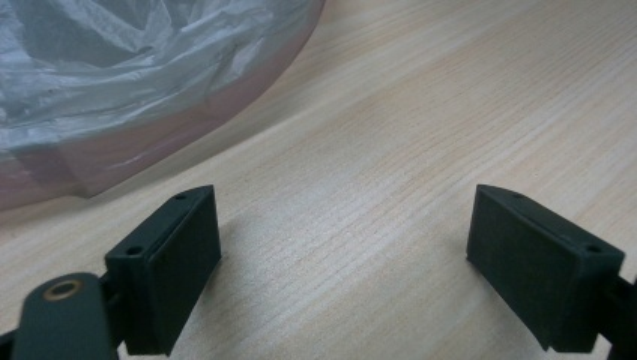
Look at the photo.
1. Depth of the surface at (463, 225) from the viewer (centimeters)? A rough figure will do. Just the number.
11
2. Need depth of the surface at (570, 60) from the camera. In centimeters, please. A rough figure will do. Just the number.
15
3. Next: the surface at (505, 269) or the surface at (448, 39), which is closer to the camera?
surface at (505, 269)
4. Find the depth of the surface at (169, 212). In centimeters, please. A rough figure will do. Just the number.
7
